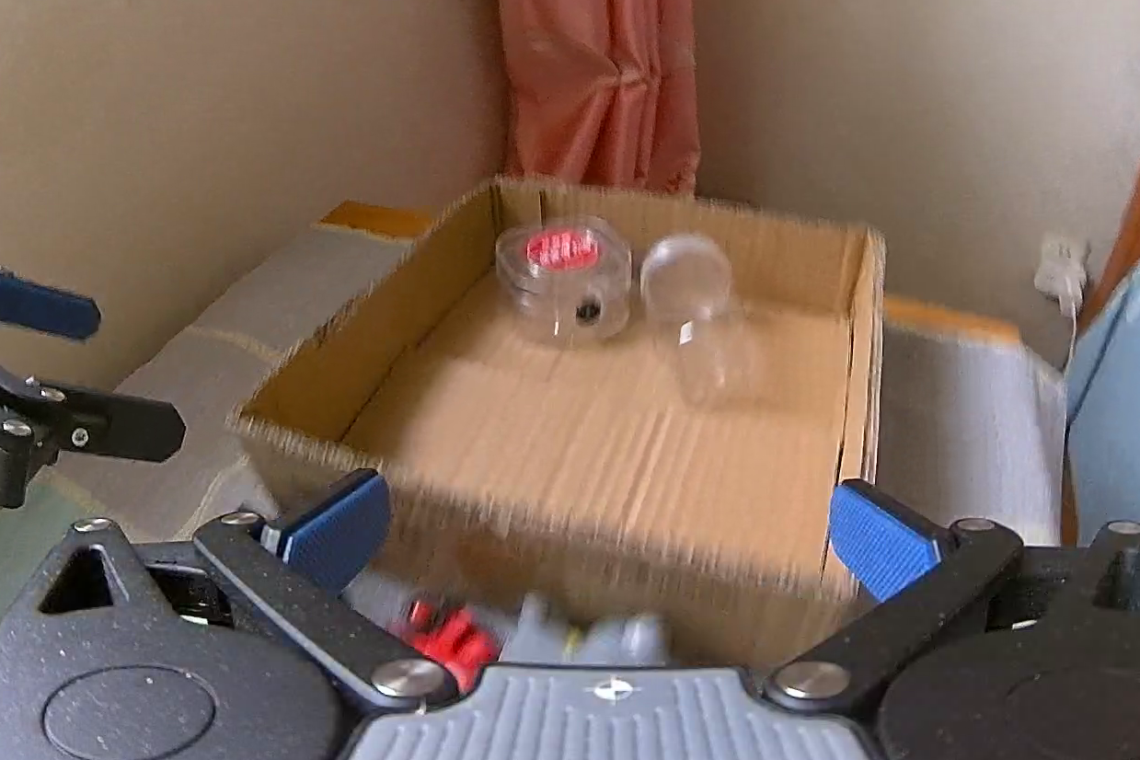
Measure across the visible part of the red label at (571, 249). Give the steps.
Physical span ≈ 4.3 cm
Edge pixels: (525, 249), (599, 249)
Span in the image = 599 - 525 = 74 px
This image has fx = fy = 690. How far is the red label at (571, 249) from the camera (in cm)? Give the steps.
Depth = focal length × physical span / span in the image = 690 × 4.3 / 74 = 40.1 cm
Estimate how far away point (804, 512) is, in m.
0.29
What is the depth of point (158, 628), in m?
0.06
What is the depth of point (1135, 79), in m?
0.74
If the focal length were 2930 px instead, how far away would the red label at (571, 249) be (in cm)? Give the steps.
Depth = focal length × physical span / span in the image = 2930 × 4.3 / 74 = 170.3 cm
